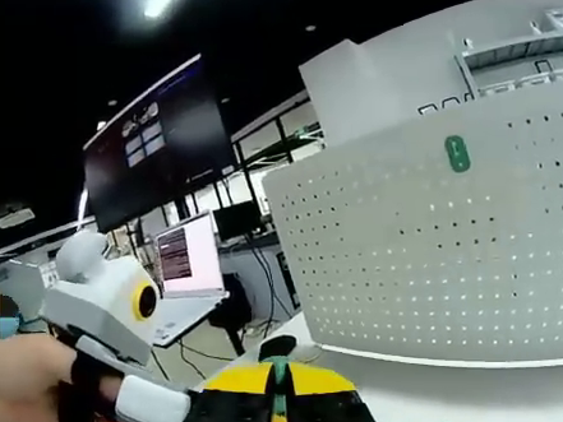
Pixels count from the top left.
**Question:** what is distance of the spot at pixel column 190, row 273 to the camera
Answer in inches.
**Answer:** 31in

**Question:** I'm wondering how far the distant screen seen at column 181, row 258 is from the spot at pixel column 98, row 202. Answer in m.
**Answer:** 0.38m

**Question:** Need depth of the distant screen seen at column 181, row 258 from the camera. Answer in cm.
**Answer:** 83cm

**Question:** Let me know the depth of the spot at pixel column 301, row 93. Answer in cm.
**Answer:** 387cm

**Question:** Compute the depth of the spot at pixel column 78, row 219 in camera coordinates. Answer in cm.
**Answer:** 430cm

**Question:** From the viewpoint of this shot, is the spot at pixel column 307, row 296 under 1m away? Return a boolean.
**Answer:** true

